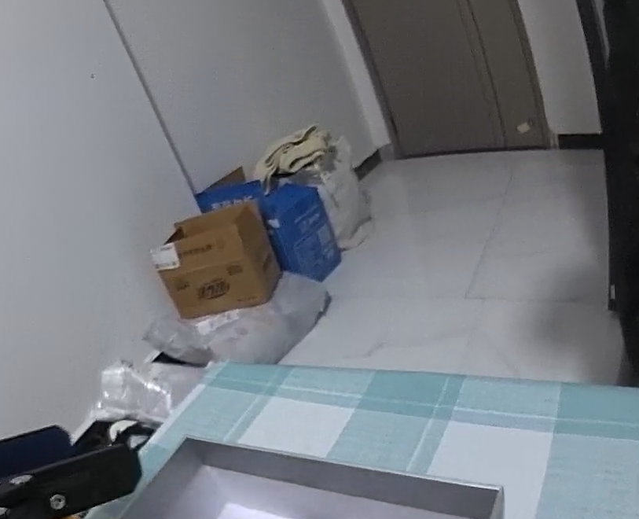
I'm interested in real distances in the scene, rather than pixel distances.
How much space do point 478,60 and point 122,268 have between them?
1922mm

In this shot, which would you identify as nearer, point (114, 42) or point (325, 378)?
point (325, 378)

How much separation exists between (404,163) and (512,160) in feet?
1.918

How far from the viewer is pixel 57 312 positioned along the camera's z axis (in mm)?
1038

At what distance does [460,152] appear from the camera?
247.5 centimetres

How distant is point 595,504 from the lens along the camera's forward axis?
20.3cm

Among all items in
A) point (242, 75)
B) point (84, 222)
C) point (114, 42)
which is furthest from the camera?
point (242, 75)

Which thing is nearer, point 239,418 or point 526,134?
point 239,418

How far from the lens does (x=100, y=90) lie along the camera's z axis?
1.177 meters

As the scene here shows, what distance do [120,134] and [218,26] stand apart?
65.9cm

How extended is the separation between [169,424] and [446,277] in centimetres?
108.5

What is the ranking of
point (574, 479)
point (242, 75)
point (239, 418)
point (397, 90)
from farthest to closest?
point (397, 90), point (242, 75), point (239, 418), point (574, 479)

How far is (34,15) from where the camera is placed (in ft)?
3.275

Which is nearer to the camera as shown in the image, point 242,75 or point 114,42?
point 114,42

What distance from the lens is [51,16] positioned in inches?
40.91

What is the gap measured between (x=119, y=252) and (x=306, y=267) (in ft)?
1.772

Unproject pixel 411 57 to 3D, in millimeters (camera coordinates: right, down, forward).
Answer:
(475, -1067, 2337)

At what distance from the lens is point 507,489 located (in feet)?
0.766

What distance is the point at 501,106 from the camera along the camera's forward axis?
2.248 m

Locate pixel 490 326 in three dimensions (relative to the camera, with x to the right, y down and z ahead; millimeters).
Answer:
(403, 141, 1086)

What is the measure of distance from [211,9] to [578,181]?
1512mm

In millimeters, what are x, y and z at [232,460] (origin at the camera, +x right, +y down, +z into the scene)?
(-48, 111, 249)

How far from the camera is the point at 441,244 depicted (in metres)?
1.549
